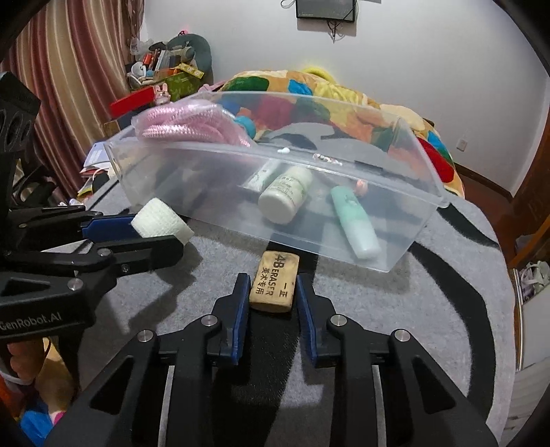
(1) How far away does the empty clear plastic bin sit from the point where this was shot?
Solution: not in this picture
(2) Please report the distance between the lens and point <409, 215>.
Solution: approx. 0.09 metres
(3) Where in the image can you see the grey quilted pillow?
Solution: grey quilted pillow not found
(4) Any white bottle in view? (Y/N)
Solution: Y
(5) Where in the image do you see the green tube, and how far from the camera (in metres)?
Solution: <356, 224>, 0.11 metres
